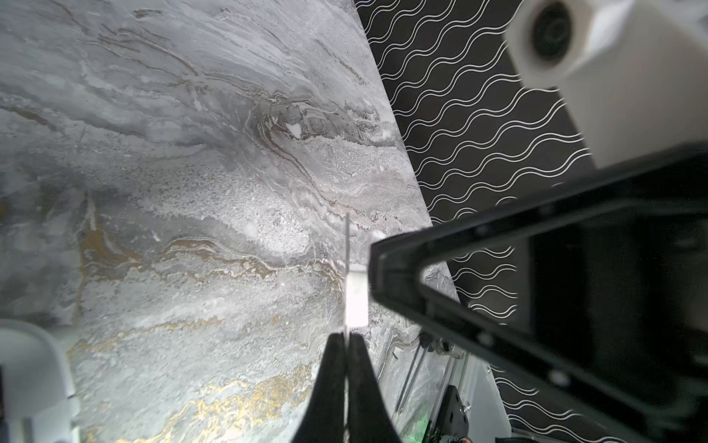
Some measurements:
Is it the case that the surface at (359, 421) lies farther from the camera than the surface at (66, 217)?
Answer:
No
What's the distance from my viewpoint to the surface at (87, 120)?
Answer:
149 mm
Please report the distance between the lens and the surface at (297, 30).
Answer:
334 mm
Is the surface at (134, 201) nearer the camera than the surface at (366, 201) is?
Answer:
Yes
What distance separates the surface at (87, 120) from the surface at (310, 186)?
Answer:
178 mm
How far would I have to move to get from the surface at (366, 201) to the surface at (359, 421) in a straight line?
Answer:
309 mm
